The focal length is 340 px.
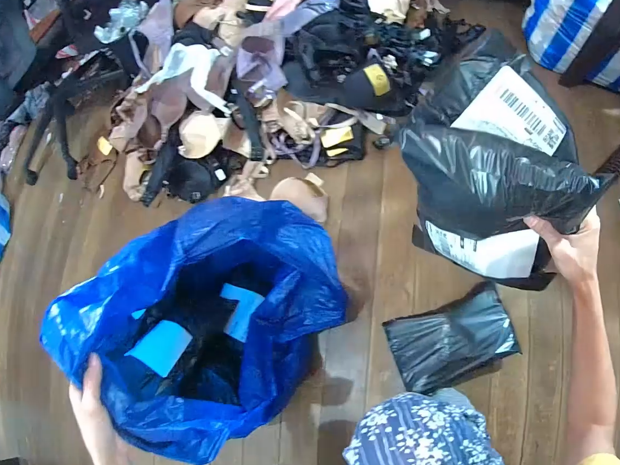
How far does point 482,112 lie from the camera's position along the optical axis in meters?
0.284

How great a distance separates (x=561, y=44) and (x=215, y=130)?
3.172 feet

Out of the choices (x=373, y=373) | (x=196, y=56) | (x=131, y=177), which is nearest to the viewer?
(x=373, y=373)

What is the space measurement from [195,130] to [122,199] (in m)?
0.339

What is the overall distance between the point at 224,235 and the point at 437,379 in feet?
1.434

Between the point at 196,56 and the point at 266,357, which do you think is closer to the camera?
the point at 266,357

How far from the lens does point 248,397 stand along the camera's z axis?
45.5 centimetres

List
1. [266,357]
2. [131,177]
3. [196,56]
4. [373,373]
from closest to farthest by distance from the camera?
[266,357], [373,373], [196,56], [131,177]

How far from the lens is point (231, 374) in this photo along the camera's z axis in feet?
1.834

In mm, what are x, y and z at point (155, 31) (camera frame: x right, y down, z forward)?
(-520, -599, 838)

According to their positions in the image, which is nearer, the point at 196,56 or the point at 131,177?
the point at 196,56

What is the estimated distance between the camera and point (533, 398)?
495mm

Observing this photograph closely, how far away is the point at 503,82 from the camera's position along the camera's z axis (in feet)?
0.833

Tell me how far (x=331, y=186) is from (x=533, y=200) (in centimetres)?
53.8

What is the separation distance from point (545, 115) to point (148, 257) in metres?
0.505

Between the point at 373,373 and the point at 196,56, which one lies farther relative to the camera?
the point at 196,56

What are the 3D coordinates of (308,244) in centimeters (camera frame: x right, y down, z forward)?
(-0.3, 2.0, 57.4)

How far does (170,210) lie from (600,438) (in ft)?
3.143

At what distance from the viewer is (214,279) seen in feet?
2.143

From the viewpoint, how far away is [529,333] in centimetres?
54.9

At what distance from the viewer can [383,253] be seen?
67.9 cm

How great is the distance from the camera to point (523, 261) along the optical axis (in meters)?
0.381

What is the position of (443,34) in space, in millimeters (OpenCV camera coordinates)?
(371, -584, 807)
